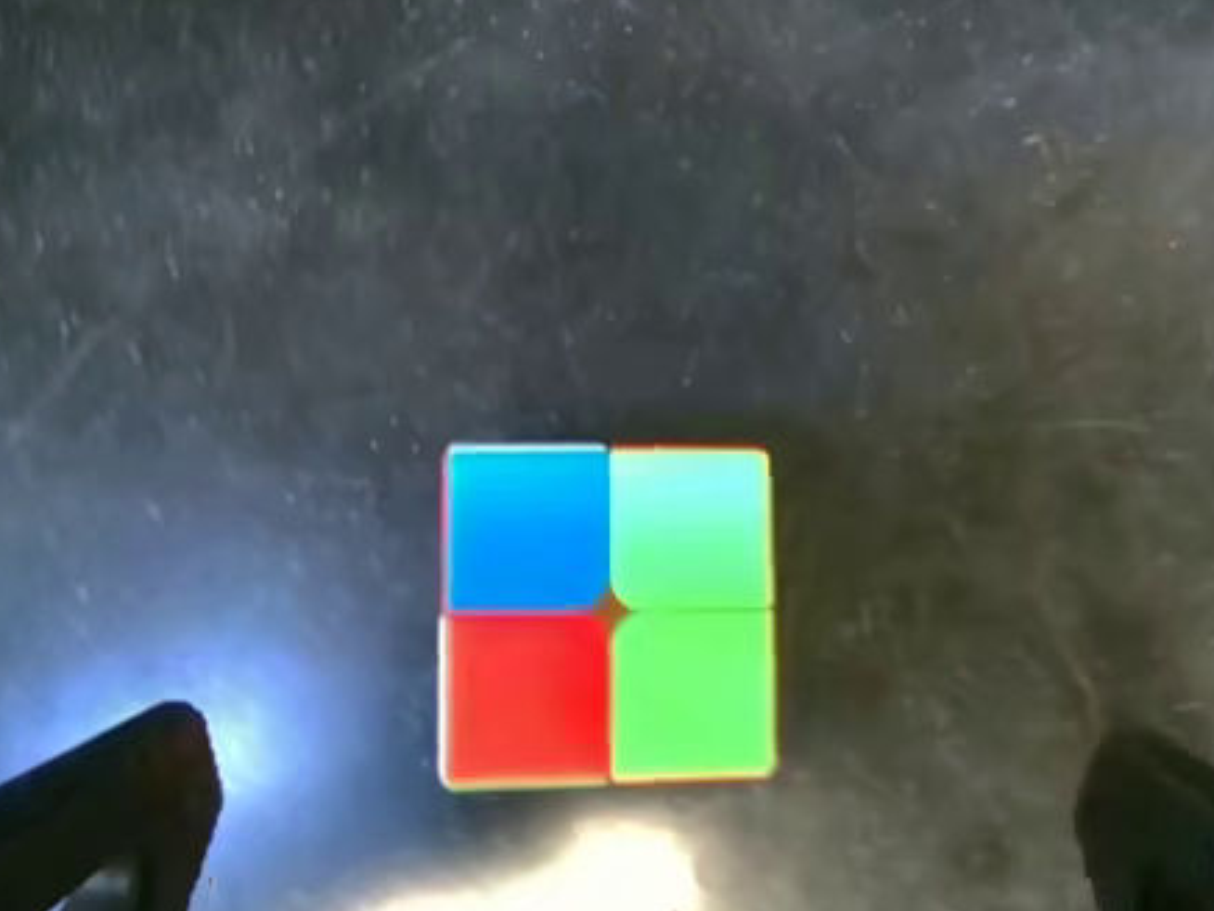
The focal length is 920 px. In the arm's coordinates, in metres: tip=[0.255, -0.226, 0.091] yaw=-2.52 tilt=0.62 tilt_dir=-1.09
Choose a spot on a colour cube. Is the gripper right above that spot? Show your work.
Colour cube: pixel (608, 683)
Where the gripper would land: (628, 687)
Error right in the image ≈ -0.003 m
Error up in the image ≈ 0.001 m
Image right, in the arm's axes = (cos(yaw), sin(yaw)) = (cos(-2.52), sin(-2.52)) = (-0.813, -0.582)
Image up, in the arm's axes = (-sin(yaw), cos(yaw)) = (0.582, -0.813)
Move = error right * image right + error up * image up = -0.003 * (-0.813, -0.582) + 0.001 * (0.582, -0.813) = (0.003, 0.001) m
Goal = tip + move = (0.255, -0.226) + (0.003, 0.001) = (0.258, -0.225) m
Length of the move = sqrt(0.003^2 + 0.001^2) = 0.003 m
Lined up (within 0.02 m)? 0.003 < 0.02, so yes
